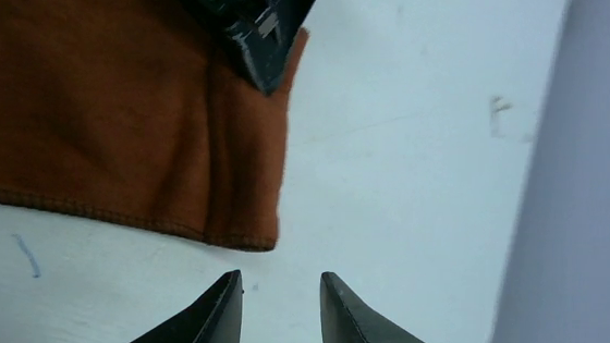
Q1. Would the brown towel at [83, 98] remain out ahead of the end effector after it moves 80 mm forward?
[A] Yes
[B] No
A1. [A] Yes

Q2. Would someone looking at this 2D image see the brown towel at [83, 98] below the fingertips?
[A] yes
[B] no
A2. [B] no

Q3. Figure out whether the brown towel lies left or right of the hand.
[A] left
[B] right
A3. [A] left

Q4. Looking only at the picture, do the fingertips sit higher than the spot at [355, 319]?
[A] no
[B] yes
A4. [B] yes

